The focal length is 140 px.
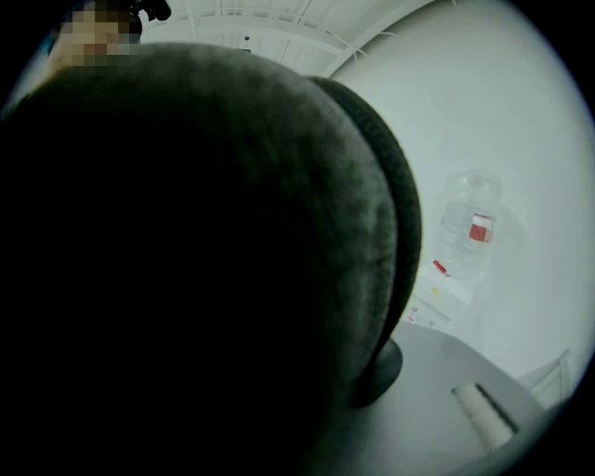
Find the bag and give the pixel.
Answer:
[185, 280]

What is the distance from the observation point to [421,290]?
1.678ft
